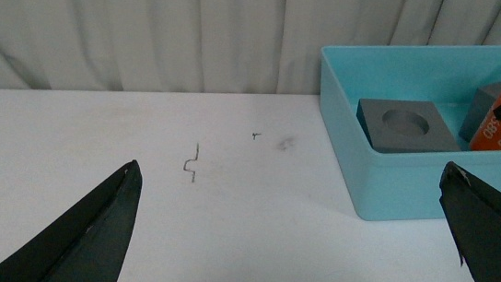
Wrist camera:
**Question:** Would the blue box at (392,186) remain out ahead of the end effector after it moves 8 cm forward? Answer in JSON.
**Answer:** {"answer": true}

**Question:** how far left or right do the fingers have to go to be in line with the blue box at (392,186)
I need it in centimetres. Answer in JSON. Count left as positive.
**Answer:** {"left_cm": -13.1}

